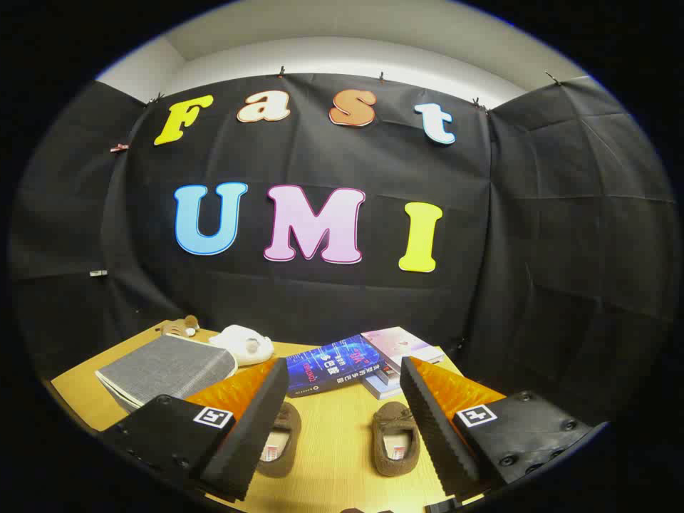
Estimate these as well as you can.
The estimated depth of the spot at (203, 268) from the camera is 33.4 in.
The estimated depth of the spot at (404, 300) from the camera is 36.1 in.
The estimated depth of the spot at (479, 265) from the camera is 36.8 in.
The estimated depth of the spot at (376, 335) from the camera is 27.9 in.
The estimated depth of the spot at (254, 411) from the camera is 2.9 in.
The estimated depth of the spot at (521, 363) from the camera is 24.9 in.
